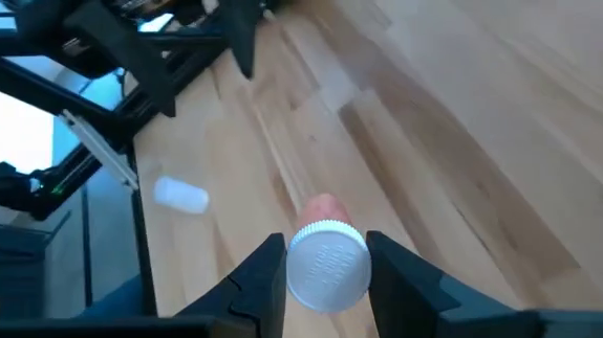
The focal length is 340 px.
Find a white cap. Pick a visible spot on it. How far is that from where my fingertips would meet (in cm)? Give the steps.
Where the fingertips would meet: pixel (327, 246), depth: about 10.9 cm
White cap: pixel (328, 265), depth: about 9.6 cm
Ahead = object depth - fingertip depth = 9.6 - 10.9 = -1.3 cm
Right of the fingertips: about -0.1 cm
Down from the fingertips: about 0.3 cm
Distance = sqrt(ahead^2 + right^2 + down^2) = sqrt((-1.3)^2 + (-0.1)^2 + 0.3^2) = 1.3 cm
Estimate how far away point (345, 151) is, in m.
0.35
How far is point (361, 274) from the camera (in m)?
0.10
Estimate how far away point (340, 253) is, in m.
0.10
